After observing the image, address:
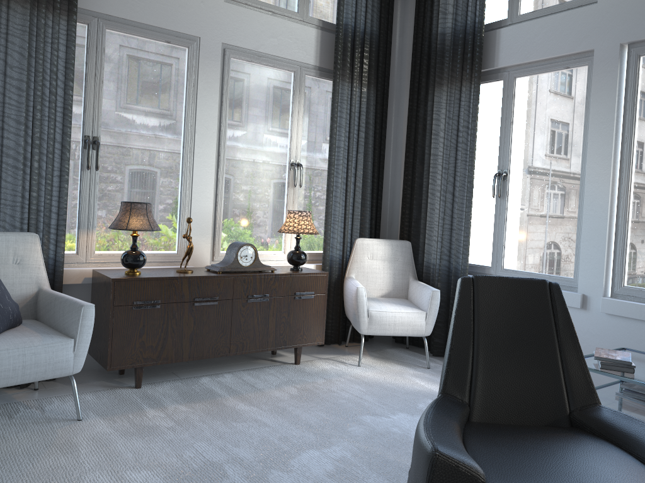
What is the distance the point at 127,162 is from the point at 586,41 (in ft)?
9.46

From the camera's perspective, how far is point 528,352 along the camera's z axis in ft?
6.45

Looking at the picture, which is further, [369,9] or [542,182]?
[369,9]

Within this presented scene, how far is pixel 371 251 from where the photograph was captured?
418cm

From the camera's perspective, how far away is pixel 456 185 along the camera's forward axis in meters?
4.04

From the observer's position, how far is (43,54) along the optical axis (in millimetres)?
2931

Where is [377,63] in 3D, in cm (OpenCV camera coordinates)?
(43, -123, 438)

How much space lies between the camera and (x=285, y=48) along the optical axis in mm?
3980

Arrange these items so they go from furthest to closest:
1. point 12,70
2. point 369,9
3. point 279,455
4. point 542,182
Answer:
point 369,9, point 542,182, point 12,70, point 279,455

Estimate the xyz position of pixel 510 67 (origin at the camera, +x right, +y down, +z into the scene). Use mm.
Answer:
(1303, -1052, 3868)

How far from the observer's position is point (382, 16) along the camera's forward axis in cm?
435

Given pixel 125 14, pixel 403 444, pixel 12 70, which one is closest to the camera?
pixel 403 444

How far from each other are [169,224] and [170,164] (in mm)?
385

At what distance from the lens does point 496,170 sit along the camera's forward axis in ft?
13.0

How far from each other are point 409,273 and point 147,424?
228 centimetres

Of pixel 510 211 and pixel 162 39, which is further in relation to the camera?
pixel 510 211

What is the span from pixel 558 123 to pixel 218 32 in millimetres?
2284

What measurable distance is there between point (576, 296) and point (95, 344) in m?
2.80

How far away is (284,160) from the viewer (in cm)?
405

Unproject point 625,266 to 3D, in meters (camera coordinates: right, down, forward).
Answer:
(1.74, 0.27, 3.20)

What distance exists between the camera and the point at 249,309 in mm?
3353

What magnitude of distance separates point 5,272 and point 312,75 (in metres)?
2.43
